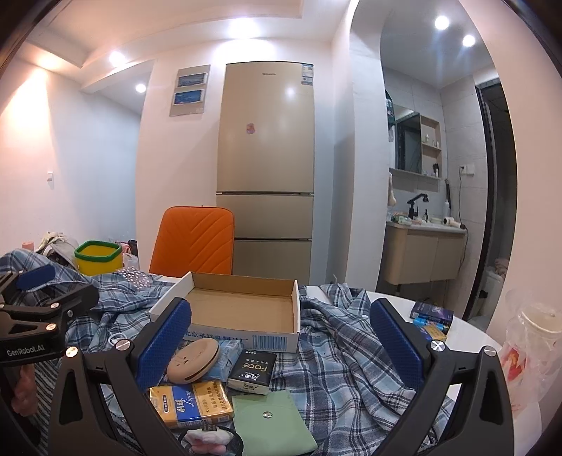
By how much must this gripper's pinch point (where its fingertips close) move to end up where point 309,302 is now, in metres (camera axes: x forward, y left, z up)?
(0.264, -0.054, -0.087)

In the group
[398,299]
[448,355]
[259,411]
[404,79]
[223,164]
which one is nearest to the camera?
[448,355]

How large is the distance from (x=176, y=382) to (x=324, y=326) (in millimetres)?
245

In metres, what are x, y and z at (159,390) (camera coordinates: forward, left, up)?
(0.163, 0.133, -0.169)

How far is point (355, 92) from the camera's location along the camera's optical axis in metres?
1.07

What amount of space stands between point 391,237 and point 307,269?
24.59 inches

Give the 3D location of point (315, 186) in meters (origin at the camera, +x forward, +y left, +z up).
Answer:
(1.616, -0.271, 0.384)

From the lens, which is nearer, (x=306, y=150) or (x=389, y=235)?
(x=306, y=150)

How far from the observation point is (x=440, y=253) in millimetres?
1268

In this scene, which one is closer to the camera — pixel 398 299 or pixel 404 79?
pixel 398 299

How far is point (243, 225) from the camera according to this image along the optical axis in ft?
3.71

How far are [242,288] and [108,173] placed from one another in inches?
126.85

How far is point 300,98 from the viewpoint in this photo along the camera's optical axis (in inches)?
39.77

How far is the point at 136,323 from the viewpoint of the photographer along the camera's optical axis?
304 mm

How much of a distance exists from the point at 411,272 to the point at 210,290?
1.36m

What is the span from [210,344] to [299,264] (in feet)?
3.20

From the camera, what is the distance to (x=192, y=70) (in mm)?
1358

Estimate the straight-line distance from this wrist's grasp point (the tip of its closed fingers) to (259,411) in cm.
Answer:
15.8

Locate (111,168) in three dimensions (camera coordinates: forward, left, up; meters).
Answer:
(2.339, 2.501, 1.002)

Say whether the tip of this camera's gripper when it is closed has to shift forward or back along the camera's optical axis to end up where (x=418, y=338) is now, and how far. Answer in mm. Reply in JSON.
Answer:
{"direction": "back", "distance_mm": 62}

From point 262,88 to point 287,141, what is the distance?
0.35 meters

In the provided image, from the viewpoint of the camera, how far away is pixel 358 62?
40.17 inches

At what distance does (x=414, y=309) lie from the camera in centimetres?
36.7

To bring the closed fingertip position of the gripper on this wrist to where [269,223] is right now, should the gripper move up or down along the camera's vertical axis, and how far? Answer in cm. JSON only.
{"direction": "up", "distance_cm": 10.7}

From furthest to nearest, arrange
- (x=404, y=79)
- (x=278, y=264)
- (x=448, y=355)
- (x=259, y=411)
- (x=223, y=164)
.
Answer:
1. (x=404, y=79)
2. (x=278, y=264)
3. (x=223, y=164)
4. (x=259, y=411)
5. (x=448, y=355)

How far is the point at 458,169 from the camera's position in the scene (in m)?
1.41

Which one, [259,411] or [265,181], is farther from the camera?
[265,181]
